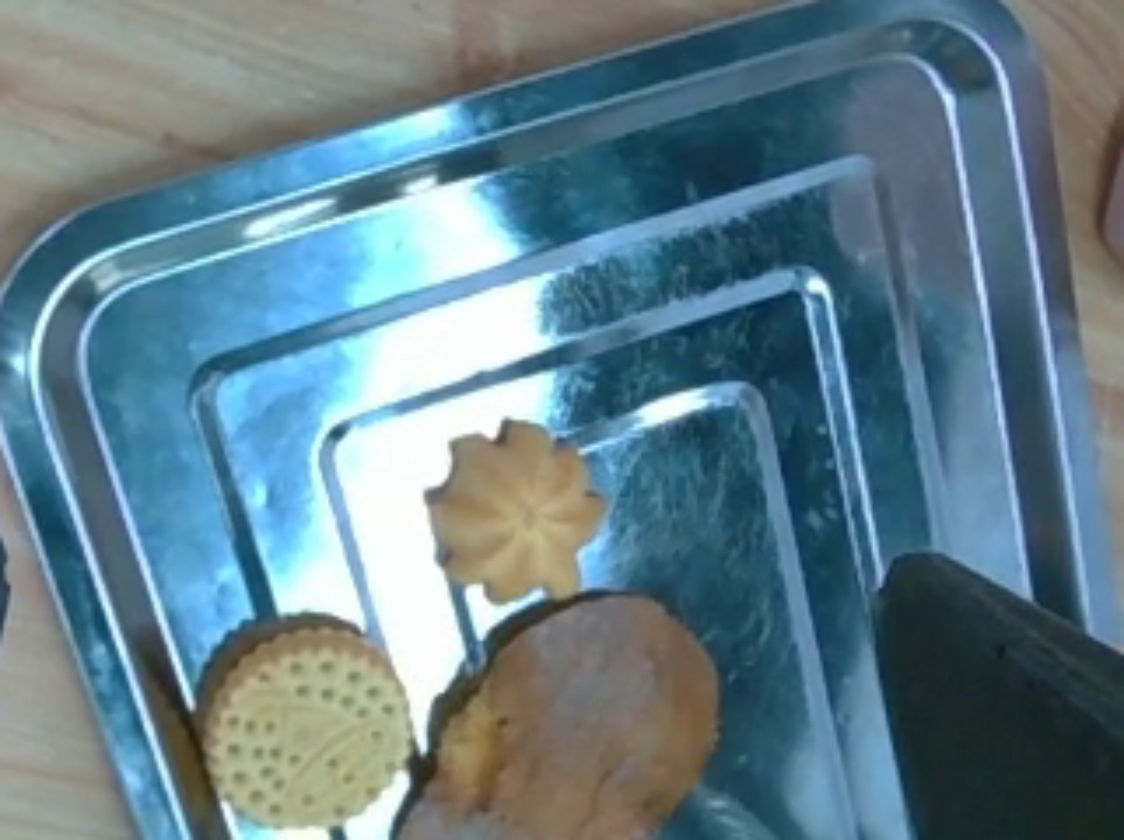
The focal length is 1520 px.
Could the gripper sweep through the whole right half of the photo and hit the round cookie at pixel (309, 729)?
No
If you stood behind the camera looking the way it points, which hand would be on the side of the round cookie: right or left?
Left
